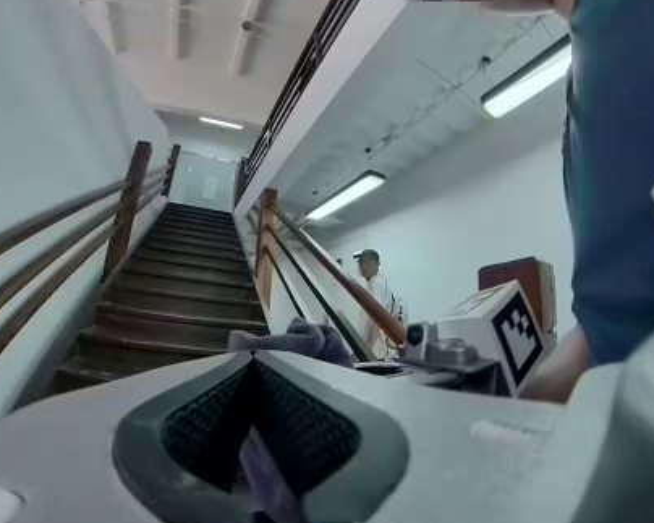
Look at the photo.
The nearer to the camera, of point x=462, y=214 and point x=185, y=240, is point x=462, y=214.
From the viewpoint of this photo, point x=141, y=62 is 3.16 m away.
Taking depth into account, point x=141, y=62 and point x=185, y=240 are 4.63 m apart.
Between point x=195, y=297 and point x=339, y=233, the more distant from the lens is point x=339, y=233.
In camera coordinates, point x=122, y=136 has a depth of 1.29 m.
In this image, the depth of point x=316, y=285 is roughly 1.35 m.
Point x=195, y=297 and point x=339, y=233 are 2.22 m apart.
